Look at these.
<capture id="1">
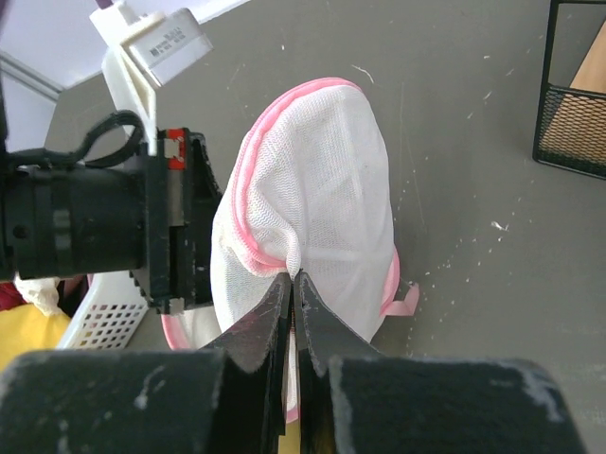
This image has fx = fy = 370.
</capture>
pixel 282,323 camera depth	95 mm
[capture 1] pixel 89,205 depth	176 mm
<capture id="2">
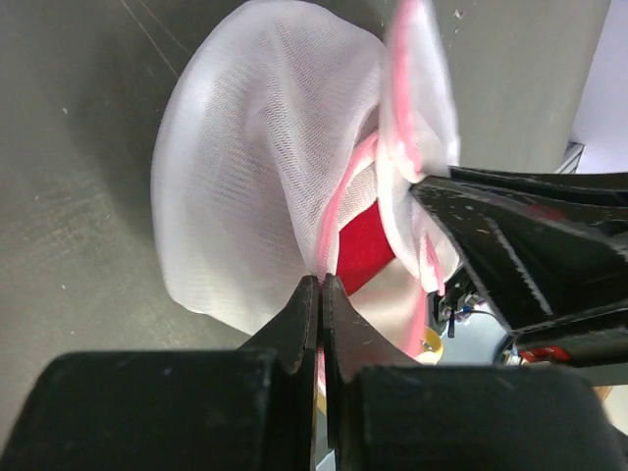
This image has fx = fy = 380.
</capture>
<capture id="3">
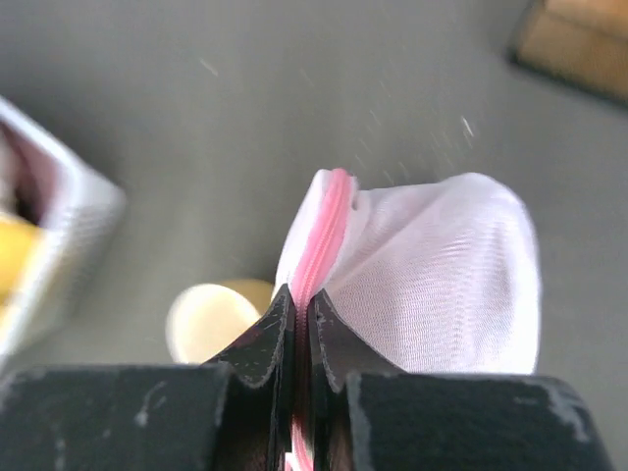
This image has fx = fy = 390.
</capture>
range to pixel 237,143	412 mm
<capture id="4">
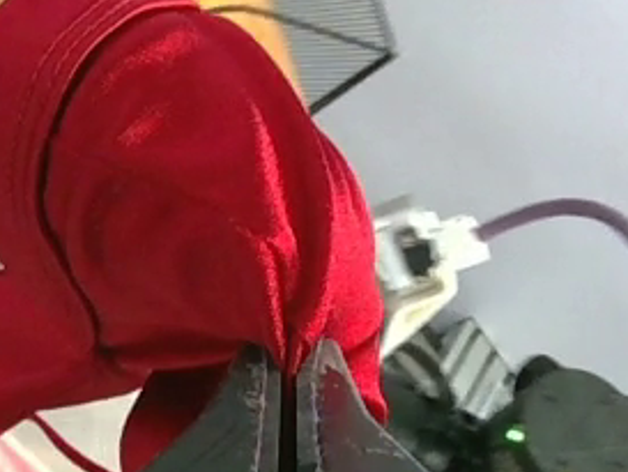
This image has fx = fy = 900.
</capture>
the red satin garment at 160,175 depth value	130 mm
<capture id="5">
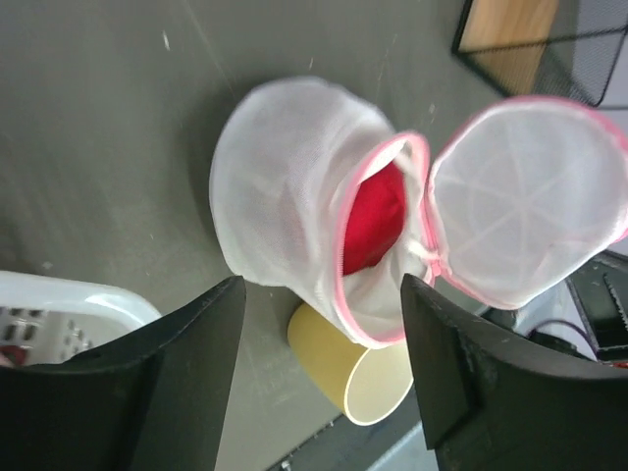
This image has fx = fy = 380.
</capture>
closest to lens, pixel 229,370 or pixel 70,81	pixel 229,370
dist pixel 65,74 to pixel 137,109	42 mm
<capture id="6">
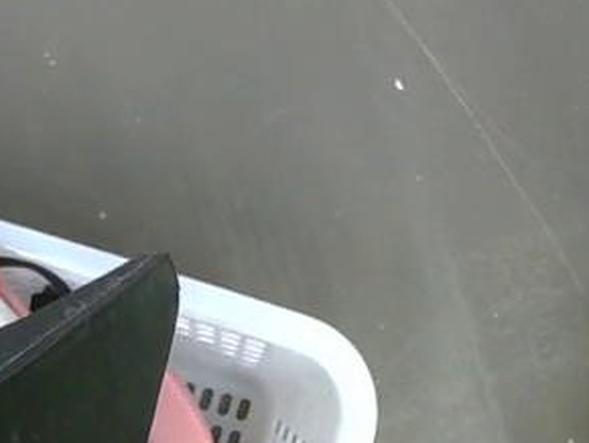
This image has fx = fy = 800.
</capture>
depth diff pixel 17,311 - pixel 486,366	-116 mm
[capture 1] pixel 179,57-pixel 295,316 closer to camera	pixel 295,316
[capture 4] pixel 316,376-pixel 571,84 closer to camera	pixel 316,376
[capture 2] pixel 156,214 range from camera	158 mm
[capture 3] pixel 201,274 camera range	424 mm
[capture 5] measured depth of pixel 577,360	69 mm
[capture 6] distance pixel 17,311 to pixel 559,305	269 mm
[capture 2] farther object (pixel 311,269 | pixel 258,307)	pixel 258,307
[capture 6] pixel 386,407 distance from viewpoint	412 mm
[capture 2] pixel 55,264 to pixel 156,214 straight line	57 mm
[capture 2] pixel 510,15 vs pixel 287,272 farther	pixel 510,15
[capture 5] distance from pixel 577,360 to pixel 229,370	98 mm
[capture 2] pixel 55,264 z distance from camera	171 mm
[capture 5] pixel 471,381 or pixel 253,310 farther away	pixel 253,310
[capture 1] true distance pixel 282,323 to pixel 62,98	875 mm
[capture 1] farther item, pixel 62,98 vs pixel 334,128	pixel 62,98
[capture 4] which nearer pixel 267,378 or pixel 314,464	pixel 314,464
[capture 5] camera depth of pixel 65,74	219 mm
